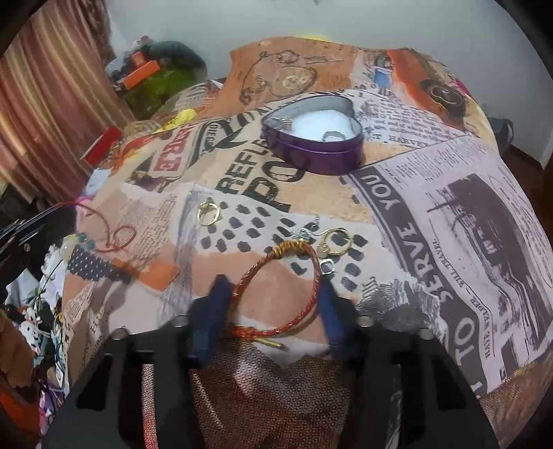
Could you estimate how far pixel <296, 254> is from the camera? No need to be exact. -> Around 14 cm.
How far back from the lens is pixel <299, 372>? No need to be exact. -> Around 8 cm.
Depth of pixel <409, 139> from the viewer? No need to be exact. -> Around 18 cm.
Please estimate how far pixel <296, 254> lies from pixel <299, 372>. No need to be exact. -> Around 7 cm.
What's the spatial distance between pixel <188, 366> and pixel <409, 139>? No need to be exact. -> Around 26 cm.
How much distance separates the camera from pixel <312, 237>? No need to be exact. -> Around 14 cm.
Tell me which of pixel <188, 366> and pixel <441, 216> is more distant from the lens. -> Pixel <441, 216>.
